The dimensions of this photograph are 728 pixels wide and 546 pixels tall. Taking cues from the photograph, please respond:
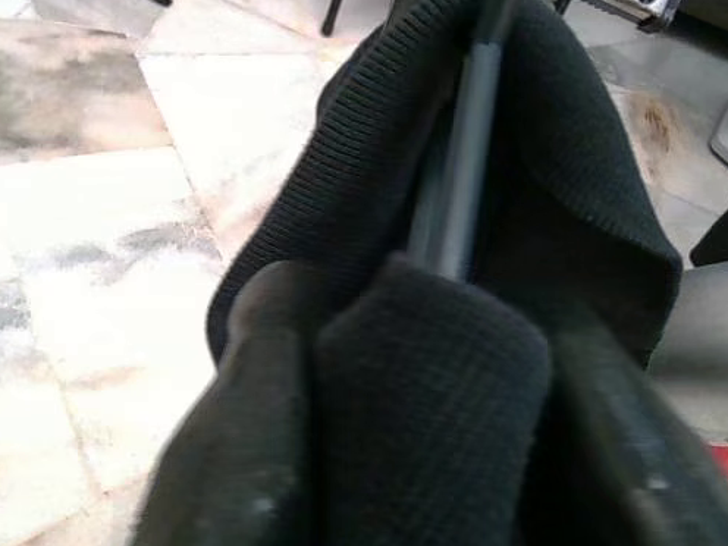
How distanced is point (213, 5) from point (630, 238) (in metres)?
1.270

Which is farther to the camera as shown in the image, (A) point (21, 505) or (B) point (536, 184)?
(A) point (21, 505)

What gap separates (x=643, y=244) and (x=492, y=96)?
0.034m

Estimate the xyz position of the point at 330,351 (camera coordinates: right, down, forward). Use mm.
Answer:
(-4, 9, 64)

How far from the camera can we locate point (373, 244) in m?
0.108

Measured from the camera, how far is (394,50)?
95mm

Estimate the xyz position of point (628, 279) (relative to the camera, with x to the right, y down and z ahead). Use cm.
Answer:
(4.4, 0.1, 9.9)

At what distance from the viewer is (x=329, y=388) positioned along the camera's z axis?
0.205 ft

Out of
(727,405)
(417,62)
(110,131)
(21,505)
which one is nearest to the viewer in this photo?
(417,62)

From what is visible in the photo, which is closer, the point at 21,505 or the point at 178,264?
the point at 21,505

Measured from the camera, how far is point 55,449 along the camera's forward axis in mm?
756

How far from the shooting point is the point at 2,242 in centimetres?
87.4

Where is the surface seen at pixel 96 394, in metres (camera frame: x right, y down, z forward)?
(-0.363, 0.164, 0.799)

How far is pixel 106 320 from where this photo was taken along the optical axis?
2.786 feet

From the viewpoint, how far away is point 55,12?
111.0 centimetres

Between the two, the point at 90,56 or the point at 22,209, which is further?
the point at 90,56

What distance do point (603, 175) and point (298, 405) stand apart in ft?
0.213

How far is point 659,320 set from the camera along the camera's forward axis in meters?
0.101

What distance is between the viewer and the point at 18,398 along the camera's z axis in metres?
0.776

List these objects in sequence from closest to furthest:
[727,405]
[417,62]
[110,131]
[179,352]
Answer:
[417,62]
[727,405]
[179,352]
[110,131]

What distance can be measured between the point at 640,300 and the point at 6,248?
3.158ft

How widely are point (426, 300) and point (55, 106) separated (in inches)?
44.31

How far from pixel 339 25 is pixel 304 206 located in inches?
48.45
